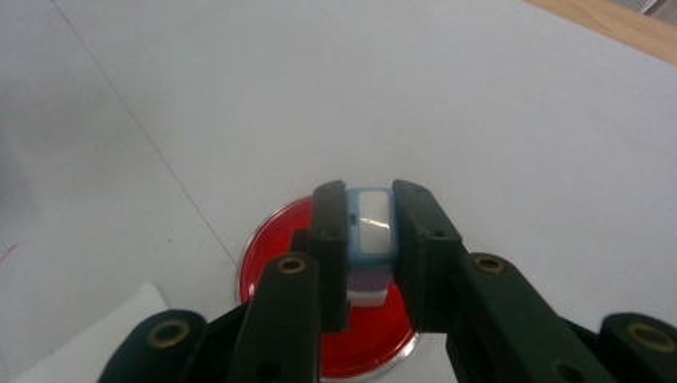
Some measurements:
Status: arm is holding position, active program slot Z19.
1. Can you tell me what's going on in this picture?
A black two-fingered gripper holds a small light-blue object above a round red dish on a pale, flat surface.
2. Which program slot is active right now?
The active program slot is Z19.
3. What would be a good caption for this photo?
A gripper holds a little blue item over a shiny red dish.
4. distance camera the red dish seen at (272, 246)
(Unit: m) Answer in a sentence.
It's 0.147 m away.
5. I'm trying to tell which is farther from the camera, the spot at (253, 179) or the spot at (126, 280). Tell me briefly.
Probably the spot at (253, 179).
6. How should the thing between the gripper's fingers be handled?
Keep a steady, gentle grip on it so it doesn't slip or get squashed.
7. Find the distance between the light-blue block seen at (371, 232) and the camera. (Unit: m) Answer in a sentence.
I'd say 0.091 m.
